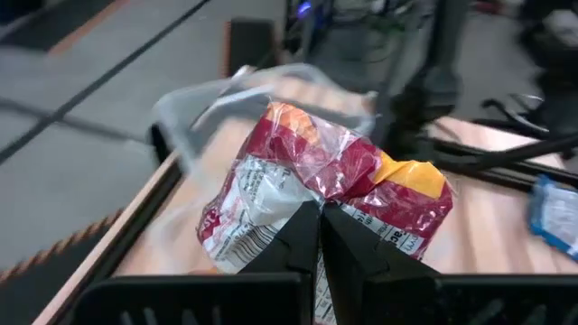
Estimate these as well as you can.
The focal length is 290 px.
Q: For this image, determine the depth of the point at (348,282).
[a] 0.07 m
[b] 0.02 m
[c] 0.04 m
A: [a] 0.07 m
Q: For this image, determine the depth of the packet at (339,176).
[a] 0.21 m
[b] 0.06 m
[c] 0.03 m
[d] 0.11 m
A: [d] 0.11 m
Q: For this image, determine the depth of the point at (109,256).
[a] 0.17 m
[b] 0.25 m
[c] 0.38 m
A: [c] 0.38 m
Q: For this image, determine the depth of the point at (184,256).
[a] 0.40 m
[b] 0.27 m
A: [a] 0.40 m
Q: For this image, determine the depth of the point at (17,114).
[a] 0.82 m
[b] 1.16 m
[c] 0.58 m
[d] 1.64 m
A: [d] 1.64 m
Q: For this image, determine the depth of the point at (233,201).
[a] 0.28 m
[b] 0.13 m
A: [b] 0.13 m
